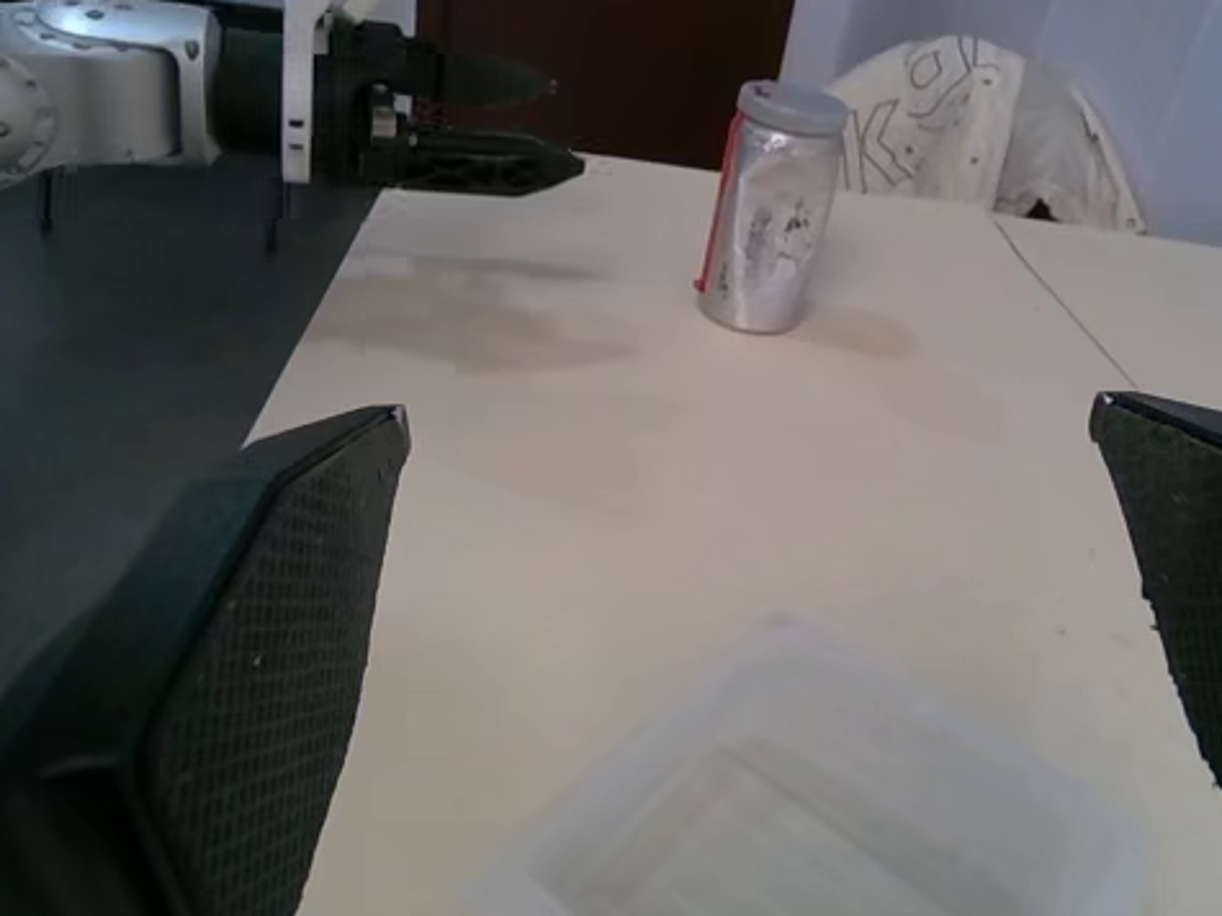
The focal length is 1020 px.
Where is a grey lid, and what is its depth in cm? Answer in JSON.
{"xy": [806, 111], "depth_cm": 44.9}
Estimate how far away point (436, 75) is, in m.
0.425
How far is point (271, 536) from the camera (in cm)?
7.1
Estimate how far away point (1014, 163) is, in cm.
123.8
